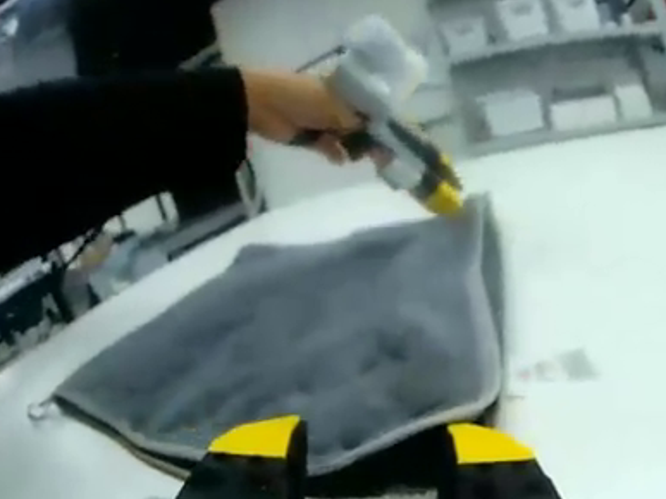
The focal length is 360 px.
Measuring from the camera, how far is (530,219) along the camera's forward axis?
0.33 m

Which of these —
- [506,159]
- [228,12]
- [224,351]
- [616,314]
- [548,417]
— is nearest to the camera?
[548,417]

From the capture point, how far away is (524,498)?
58 millimetres

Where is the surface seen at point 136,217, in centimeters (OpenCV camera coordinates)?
(-286.3, -47.1, 476.9)

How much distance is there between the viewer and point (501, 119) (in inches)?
80.38

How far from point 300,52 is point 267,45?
1.016 feet

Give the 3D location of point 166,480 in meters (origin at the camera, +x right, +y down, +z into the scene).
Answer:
(-0.084, 0.112, 0.139)

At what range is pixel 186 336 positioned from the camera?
0.972 ft

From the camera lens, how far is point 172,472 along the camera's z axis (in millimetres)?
143

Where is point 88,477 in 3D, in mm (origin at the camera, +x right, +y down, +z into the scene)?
(-147, 131, 147)

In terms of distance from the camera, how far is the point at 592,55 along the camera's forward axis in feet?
6.20

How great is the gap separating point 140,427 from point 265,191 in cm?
297.8

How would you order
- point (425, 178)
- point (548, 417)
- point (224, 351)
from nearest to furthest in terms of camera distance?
point (548, 417) → point (224, 351) → point (425, 178)

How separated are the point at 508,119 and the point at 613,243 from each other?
7.140ft

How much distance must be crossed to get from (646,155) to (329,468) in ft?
2.21

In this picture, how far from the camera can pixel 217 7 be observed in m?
2.64

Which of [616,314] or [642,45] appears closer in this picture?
[616,314]

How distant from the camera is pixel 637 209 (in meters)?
0.26

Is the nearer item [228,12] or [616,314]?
[616,314]

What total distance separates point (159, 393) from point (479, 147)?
6.973 feet

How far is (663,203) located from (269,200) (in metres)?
2.97

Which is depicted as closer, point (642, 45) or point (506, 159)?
point (506, 159)

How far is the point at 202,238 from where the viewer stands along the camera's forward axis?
2595mm
